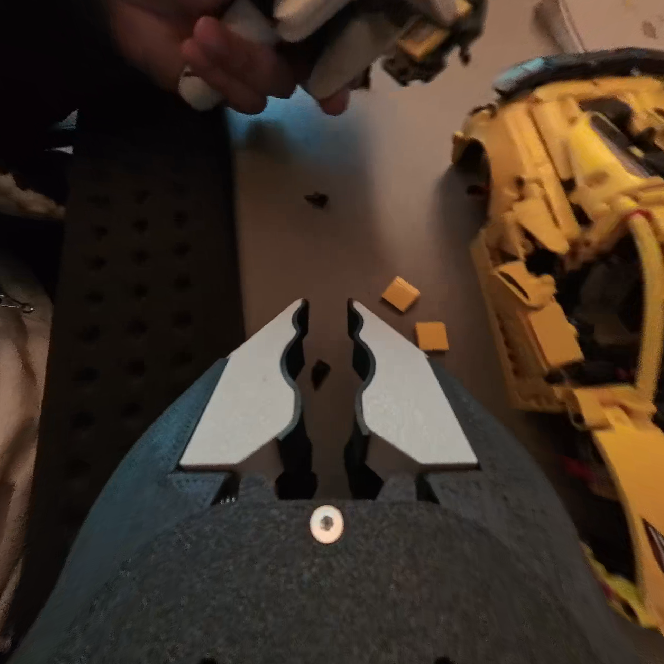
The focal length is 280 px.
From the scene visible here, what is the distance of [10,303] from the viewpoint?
17.3cm

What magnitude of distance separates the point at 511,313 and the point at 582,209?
0.057 m

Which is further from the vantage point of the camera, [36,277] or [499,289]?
[36,277]

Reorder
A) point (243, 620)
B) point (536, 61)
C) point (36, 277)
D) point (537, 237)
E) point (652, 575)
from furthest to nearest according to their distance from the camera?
point (36, 277) → point (536, 61) → point (537, 237) → point (652, 575) → point (243, 620)

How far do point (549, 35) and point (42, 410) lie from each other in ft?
1.461

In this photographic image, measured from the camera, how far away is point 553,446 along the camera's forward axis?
14.5 cm

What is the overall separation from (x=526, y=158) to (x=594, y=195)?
0.037m

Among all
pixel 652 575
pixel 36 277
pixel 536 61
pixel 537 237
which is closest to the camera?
pixel 652 575

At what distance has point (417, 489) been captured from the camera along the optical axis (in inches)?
2.52

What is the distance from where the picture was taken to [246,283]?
0.175 m

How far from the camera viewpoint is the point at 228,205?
0.181 meters

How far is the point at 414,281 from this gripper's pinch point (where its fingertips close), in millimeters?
59

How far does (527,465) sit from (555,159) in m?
0.153

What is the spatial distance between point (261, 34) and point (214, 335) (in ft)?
0.545

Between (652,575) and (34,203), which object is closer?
(652,575)

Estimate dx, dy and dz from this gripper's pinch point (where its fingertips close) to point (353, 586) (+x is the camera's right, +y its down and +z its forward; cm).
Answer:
(0.4, 5.4, -11.0)

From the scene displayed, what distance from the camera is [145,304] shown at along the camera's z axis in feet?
0.492

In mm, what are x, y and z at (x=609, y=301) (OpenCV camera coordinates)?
(142, -16, 143)

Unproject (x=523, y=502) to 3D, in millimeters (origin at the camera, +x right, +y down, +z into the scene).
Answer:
(39, 34, 56)

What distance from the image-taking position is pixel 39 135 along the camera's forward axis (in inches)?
8.13

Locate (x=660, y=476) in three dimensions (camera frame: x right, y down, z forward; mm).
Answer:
(114, 50, 97)

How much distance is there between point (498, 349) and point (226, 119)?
0.832ft

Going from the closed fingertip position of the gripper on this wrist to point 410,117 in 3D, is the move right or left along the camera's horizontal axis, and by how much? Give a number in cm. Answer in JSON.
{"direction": "right", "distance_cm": 6.1}

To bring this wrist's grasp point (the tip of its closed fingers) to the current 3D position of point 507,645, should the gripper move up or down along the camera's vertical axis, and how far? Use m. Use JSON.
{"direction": "down", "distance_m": 0.057}

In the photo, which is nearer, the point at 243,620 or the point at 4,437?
the point at 243,620

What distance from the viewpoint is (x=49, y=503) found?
0.400 ft

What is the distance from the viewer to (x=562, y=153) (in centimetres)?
13.7
